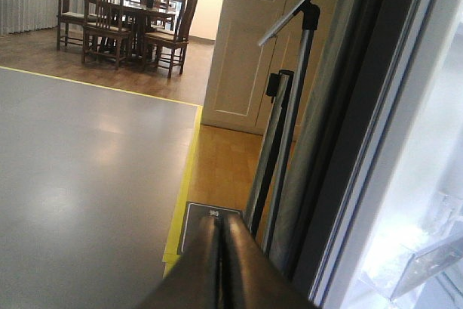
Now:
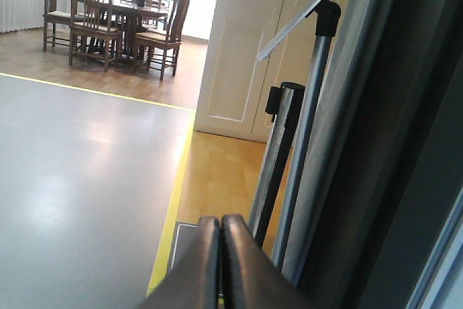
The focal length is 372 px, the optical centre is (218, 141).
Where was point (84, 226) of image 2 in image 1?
[104, 203]
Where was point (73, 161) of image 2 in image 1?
[91, 149]
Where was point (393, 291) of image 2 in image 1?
[338, 181]
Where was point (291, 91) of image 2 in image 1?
[287, 76]
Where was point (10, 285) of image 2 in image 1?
[43, 249]
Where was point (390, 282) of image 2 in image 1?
[337, 176]
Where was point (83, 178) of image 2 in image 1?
[101, 164]
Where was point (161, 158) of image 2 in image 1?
[171, 147]
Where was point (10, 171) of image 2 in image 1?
[35, 157]
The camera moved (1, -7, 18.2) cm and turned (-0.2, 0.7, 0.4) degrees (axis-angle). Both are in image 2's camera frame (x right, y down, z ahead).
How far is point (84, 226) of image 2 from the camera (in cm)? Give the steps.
Match in image 1: (104, 203)
Lens distortion: small
Corrected for the turn = (104, 203) rotated by (0.2, -0.7, -0.4) degrees = (100, 203)
Shift in y = 203 - 226 = -23 px
Pixels from centre = 203 - 141 = 62 px
Depth = (focal length * move down - pixels from centre * move ahead) / shift = (372 * (-7) - 62 * 18.2) / (-23) = (-2604 - 1128.4) / (-23) = -3732.4 / (-23) = 162.3 cm
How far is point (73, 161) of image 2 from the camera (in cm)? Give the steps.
Match in image 1: (91, 149)
Lens distortion: small
Corrected for the turn = (91, 149) rotated by (0.2, -0.7, -0.4) degrees = (86, 149)
Shift in x = 86 - 73 = 13 px
Pixels from centre = 86 - 218 = -132 px
Depth = (focal length * move right - pixels from centre * move ahead) / shift = (372 * 1 - (-132) * 18.2) / 13 = (372 - (-2402.4)) / 13 = 2774.4 / 13 = 213.4 cm
